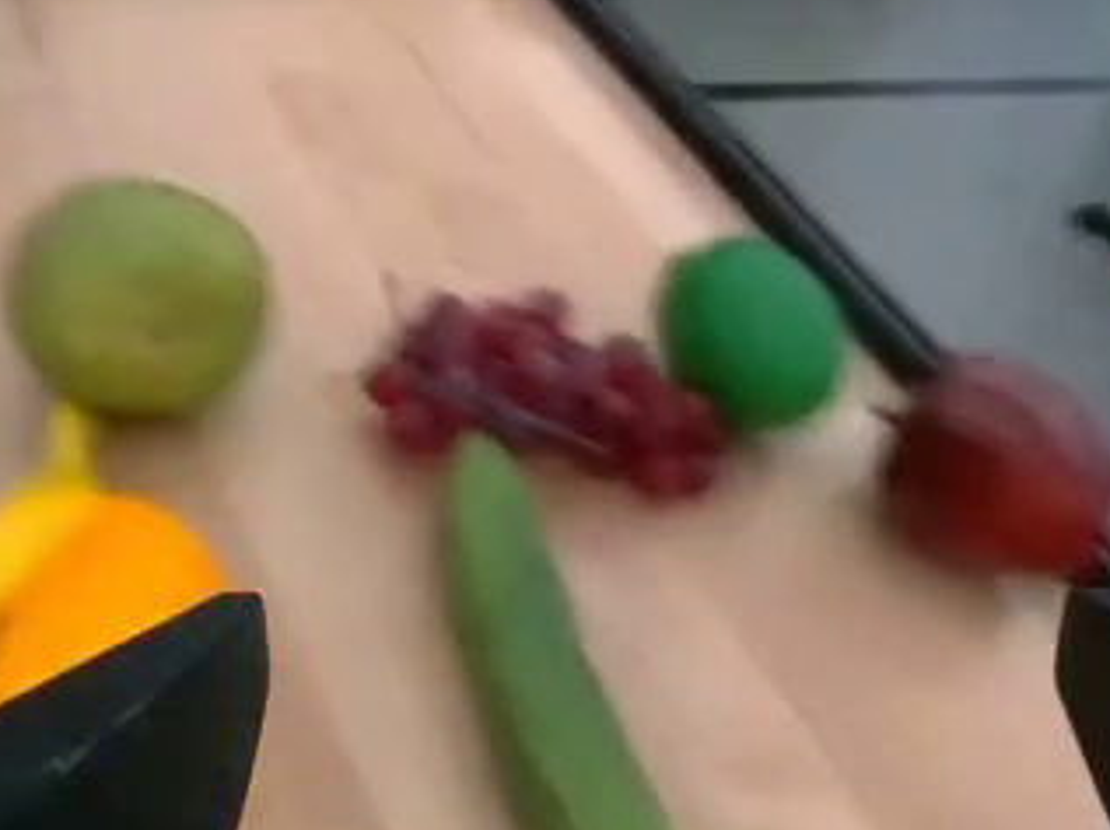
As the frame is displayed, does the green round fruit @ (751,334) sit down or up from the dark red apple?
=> up
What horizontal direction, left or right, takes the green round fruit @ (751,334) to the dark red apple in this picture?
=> right
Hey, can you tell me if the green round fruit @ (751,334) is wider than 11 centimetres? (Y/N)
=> N
